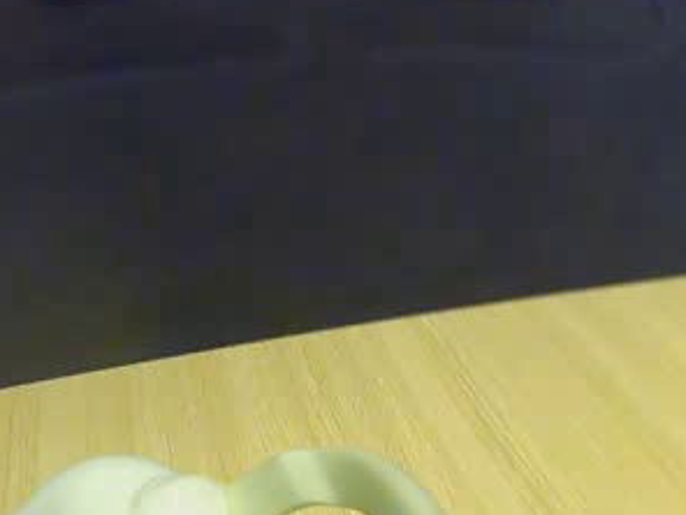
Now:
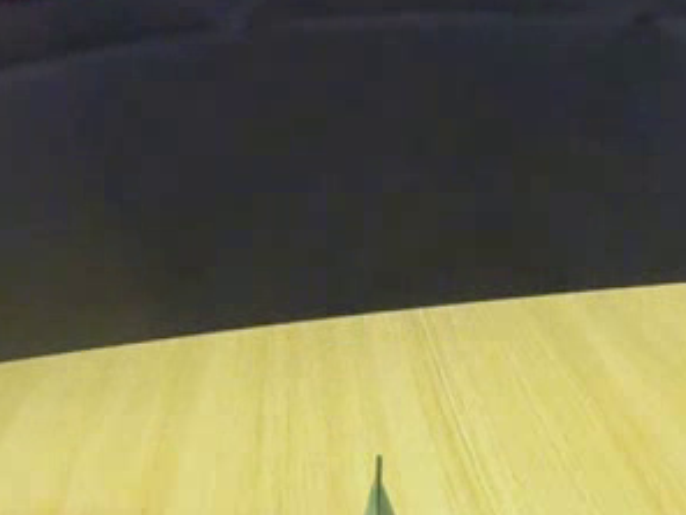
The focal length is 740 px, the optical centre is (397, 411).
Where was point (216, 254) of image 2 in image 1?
[247, 275]
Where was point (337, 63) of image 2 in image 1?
[399, 93]
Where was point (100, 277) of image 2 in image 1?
[120, 302]
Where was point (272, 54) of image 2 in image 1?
[340, 80]
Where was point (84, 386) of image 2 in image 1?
[110, 418]
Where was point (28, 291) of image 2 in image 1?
[37, 320]
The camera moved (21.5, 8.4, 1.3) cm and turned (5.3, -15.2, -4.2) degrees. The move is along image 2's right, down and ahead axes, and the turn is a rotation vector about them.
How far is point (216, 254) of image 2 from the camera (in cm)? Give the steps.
Same point in image 1: (247, 275)
Lens distortion: too large to triangulate
Depth ≈ 65.3 cm
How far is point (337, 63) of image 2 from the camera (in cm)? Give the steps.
Same point in image 1: (399, 93)
Lens distortion: too large to triangulate
Depth ≈ 53.2 cm
